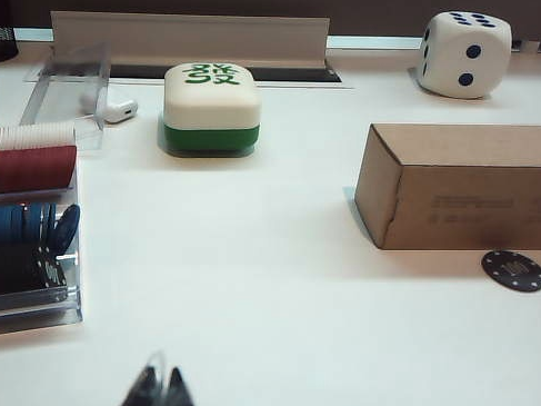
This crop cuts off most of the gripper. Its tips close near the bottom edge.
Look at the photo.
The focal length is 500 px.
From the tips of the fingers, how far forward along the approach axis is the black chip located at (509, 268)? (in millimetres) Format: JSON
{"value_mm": 207}
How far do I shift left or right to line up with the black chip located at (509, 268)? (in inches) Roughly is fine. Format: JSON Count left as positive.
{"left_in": -8}
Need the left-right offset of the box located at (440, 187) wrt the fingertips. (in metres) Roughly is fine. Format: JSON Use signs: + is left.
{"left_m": -0.16}
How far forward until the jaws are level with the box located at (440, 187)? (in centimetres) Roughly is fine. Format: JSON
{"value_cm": 22}
